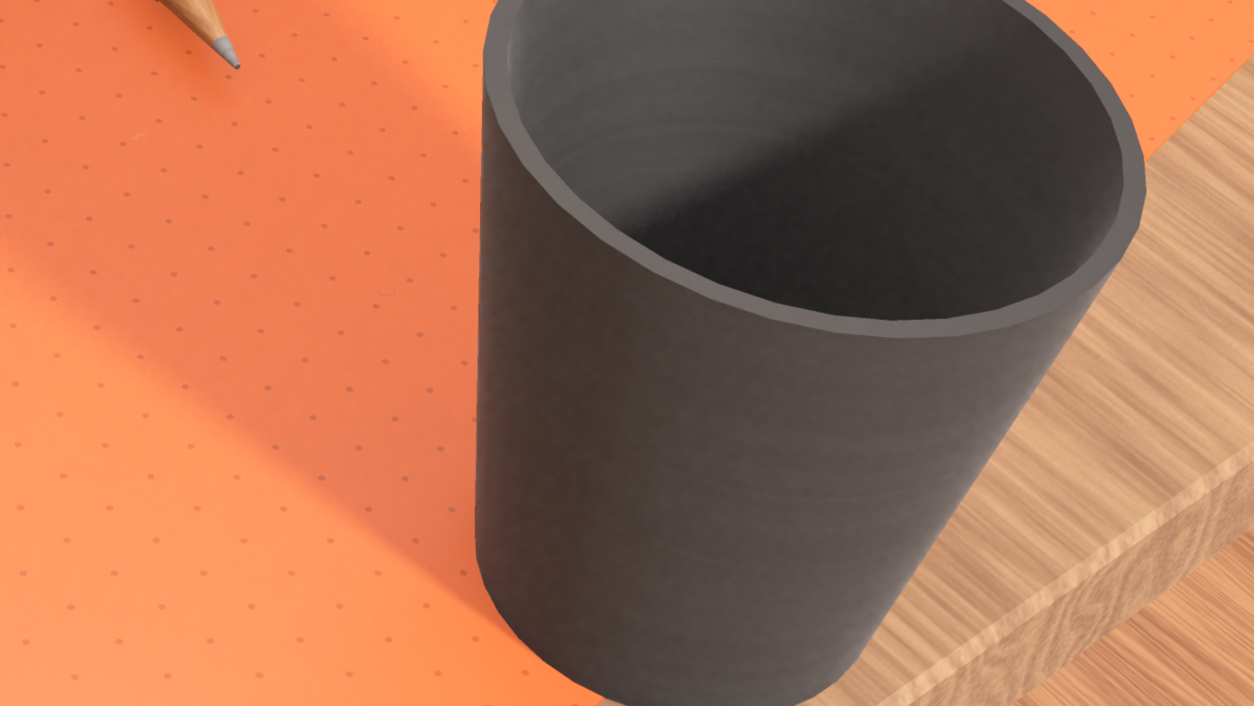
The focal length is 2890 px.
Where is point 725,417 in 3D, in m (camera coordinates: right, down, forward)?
(0.012, 0.008, 0.352)

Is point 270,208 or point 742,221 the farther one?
point 270,208

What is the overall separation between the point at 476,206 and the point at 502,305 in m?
0.11

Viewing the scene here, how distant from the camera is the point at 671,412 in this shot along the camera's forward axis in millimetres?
355

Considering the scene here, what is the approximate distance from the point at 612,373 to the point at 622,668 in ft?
0.19

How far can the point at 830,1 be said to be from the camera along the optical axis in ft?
1.33

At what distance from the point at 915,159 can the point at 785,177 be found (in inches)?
0.81

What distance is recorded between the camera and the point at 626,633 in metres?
0.39

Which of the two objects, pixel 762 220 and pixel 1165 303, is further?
pixel 1165 303

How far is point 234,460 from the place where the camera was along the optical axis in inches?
16.69

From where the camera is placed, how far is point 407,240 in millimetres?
467

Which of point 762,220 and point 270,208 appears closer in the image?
point 762,220

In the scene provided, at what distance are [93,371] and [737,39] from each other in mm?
109

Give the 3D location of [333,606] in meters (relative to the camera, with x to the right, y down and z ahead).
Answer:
(-0.041, 0.036, 0.407)

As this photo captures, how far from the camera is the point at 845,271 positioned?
1.394 ft

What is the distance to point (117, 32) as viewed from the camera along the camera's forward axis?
1.611ft

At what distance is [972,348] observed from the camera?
0.34 m

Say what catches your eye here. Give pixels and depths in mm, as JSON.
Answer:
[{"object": "cup", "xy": [731, 418], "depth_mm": 352}]
